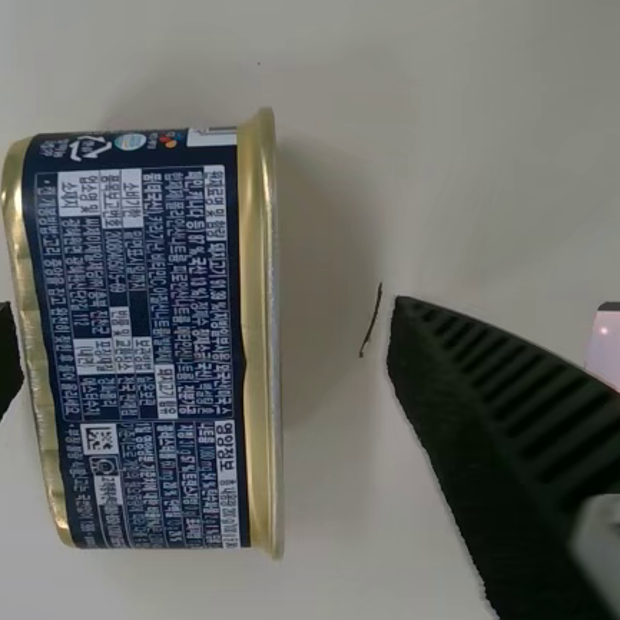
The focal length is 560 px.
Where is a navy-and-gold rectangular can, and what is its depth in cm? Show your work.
Position in the image: (138, 395)
Edge pixels: (137, 132), (147, 549)
Apparent span = sqrt((147 - 137)^2 + (549 - 132)^2) = 417 px
Actual span ≈ 8.8 cm
Depth = focal length * actual span / apparent span = 560 * 8.8 / 417 = 11.8 cm
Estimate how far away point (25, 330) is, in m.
0.11
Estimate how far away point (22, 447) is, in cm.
17.4
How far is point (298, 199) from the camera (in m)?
0.16
